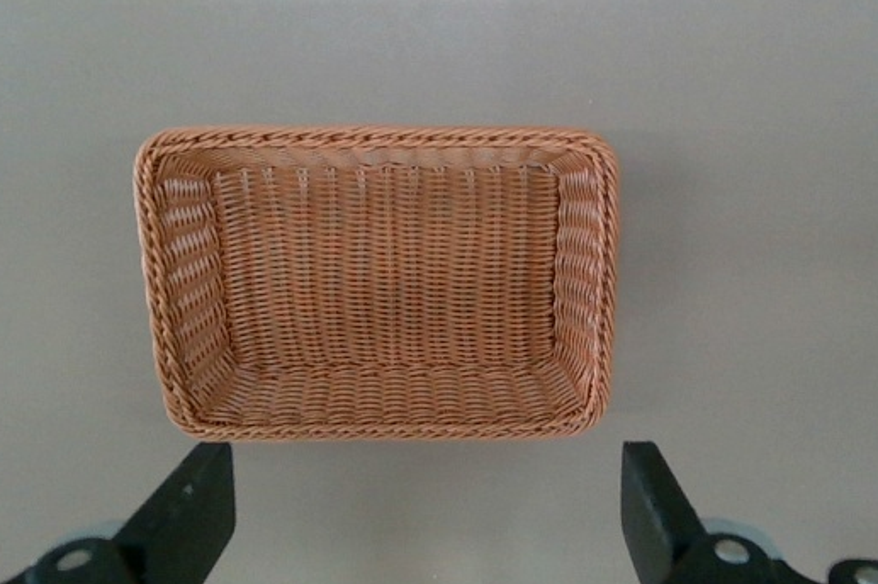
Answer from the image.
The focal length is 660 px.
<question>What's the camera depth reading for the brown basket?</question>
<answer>54.2 cm</answer>
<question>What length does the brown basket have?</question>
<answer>34.1 cm</answer>
